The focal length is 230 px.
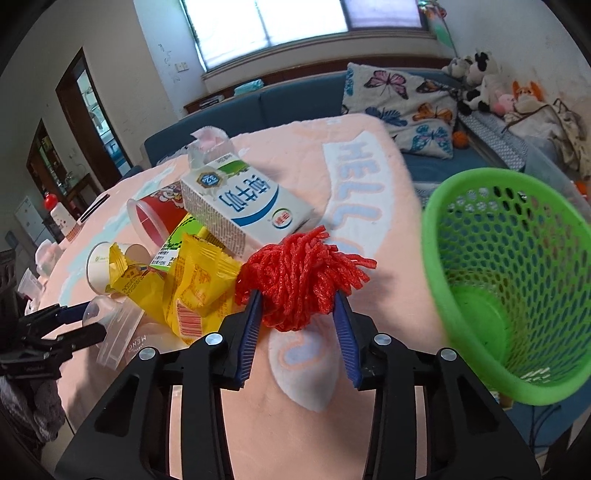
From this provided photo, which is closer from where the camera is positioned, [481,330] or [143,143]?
[481,330]

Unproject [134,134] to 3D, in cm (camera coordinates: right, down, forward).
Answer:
(-141.7, -90.1, 144.5)

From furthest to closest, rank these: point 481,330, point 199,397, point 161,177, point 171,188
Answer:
point 161,177, point 481,330, point 171,188, point 199,397

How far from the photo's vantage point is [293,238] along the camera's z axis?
0.434ft

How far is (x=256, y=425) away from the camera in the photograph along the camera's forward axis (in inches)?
4.25

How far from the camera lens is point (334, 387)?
11.9 cm

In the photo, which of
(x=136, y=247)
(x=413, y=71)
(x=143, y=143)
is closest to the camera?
(x=136, y=247)

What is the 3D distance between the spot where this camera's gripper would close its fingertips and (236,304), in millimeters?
39

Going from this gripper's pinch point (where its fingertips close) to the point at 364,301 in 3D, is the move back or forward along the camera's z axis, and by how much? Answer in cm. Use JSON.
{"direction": "forward", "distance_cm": 2.9}

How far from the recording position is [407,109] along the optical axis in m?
0.836

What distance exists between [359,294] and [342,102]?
1129 millimetres

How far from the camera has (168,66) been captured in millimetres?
1167

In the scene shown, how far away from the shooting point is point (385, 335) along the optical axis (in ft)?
0.251

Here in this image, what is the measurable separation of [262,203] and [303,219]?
0.117ft

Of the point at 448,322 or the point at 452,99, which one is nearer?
the point at 448,322

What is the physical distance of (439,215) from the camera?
0.587ft

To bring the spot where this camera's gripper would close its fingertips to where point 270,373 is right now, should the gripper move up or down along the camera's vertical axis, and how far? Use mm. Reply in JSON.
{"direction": "down", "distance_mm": 56}

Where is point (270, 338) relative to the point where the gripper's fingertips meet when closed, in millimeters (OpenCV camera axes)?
(-21, 37, 26)

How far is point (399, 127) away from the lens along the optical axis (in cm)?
85.4

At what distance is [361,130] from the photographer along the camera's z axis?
0.384 meters

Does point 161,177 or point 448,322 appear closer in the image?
point 448,322

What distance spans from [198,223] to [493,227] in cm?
37.3

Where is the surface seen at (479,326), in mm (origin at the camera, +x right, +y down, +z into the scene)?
(310, 152, 274)

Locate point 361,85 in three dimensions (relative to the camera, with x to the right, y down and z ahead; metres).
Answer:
(0.301, -0.722, 0.875)

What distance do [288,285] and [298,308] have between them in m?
0.013

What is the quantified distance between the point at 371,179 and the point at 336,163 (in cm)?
7.1

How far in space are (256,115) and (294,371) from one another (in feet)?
4.310
